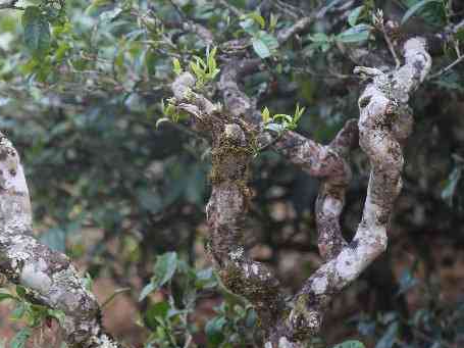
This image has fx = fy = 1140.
distance from the thick branch at pixel <229, 201> to the green leaf at pixel <36, 30>? In m, please. No need to be exact.
=> 0.4
Confirm or deny: the green leaf at pixel <36, 30> is wider than 0.02 m.
=> yes
The length of the thick branch at pixel <229, 201> is what? In m, please. No need to be exact.
=> 0.4
0.08 m wide hole, the thick branch at pixel <229, 201> pass or not
=> yes
